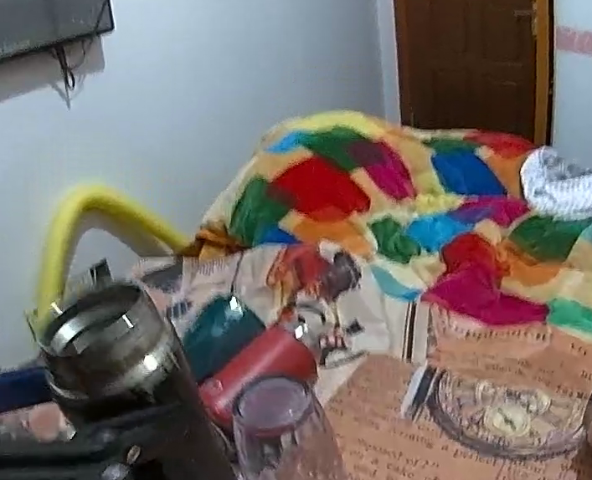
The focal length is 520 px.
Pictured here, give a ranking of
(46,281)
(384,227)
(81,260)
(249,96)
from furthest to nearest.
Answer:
(249,96)
(81,260)
(46,281)
(384,227)

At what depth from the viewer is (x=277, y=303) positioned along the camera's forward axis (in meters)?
0.717

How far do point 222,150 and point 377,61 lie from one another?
136.9 centimetres

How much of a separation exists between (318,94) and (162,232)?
1.158 m

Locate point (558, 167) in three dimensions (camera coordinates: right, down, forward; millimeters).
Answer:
(547, -180, 1004)

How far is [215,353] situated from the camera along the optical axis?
1.407 ft

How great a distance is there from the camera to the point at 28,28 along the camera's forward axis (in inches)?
44.38

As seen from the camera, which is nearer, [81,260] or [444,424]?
[444,424]

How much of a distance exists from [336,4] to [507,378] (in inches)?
92.75

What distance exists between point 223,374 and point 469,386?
20.2cm

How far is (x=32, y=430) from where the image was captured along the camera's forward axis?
0.528m

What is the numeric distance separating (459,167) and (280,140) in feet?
1.228

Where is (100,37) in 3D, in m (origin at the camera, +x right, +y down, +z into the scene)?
(-0.582, -0.636, 1.398)

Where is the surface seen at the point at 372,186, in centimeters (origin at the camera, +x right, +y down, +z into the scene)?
(13.4, -9.8, 92.8)

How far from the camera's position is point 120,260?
159.1 cm

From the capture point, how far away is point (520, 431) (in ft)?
1.134

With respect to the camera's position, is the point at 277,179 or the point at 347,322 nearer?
the point at 347,322

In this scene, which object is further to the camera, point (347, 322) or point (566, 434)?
point (347, 322)

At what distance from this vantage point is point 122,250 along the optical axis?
159.4 cm

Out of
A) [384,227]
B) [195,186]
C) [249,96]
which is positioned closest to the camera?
[384,227]

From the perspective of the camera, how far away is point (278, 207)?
87.3 centimetres

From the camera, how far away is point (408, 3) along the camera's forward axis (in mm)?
2687

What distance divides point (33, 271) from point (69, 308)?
4.184 ft
